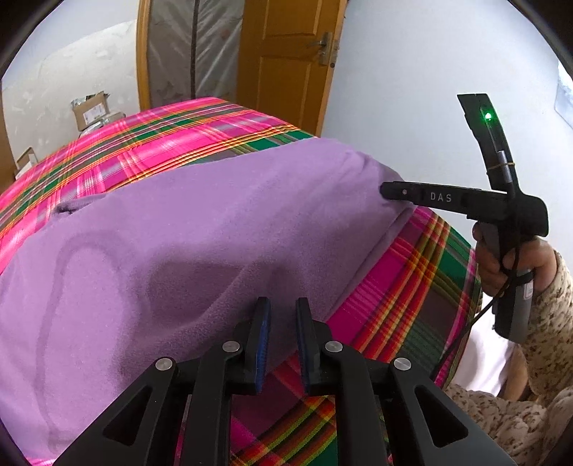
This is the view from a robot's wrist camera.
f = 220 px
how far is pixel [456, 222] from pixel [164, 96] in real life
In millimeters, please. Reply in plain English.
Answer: Somewhere around 2040 mm.
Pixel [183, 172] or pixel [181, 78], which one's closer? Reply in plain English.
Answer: Pixel [183, 172], by the look of it.
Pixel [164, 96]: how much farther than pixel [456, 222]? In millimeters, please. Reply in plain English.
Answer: It's 318 mm deeper.
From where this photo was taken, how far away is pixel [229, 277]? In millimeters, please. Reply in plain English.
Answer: Looks like 136 mm.
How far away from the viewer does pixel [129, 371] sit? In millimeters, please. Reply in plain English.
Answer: Roughly 89 mm from the viewpoint.
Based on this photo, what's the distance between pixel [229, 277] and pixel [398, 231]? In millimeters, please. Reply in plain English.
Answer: I'd say 161 mm.
